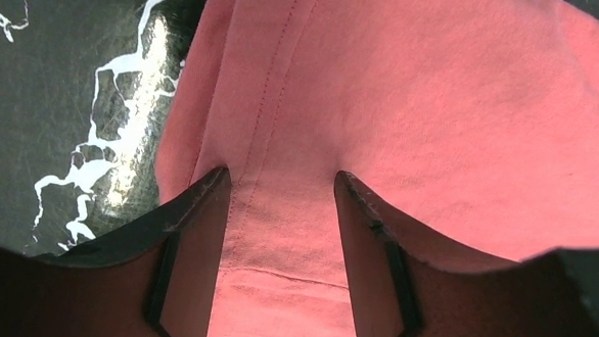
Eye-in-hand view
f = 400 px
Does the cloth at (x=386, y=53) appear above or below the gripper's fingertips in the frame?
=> above
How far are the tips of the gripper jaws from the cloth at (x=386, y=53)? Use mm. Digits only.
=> 59
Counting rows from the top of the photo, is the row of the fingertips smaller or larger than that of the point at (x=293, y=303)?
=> smaller
